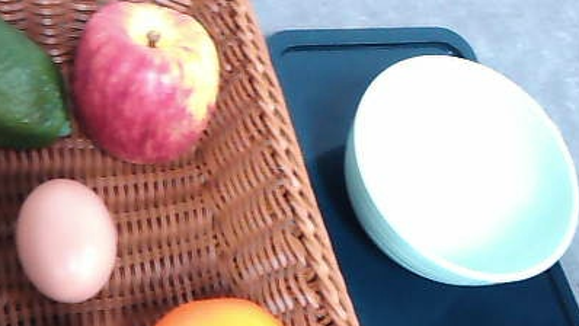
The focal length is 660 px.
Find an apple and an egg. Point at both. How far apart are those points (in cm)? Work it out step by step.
Apple: at (146, 66), depth ≈ 29.6 cm
Egg: at (66, 229), depth ≈ 29.1 cm
Offset in the image plane ≈ 8.1 cm
Depth offset = 29.6 - 29.1 = 0.5 cm
Straight-line distance = sqrt(offset in the image plane^2 + depth offset^2) = sqrt(8.1^2 + 0.5^2) = 8.1 cm
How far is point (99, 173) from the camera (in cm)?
35.0
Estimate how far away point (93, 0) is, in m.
0.35
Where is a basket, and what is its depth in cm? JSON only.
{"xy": [223, 221], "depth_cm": 35.2}
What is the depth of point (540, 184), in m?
0.40
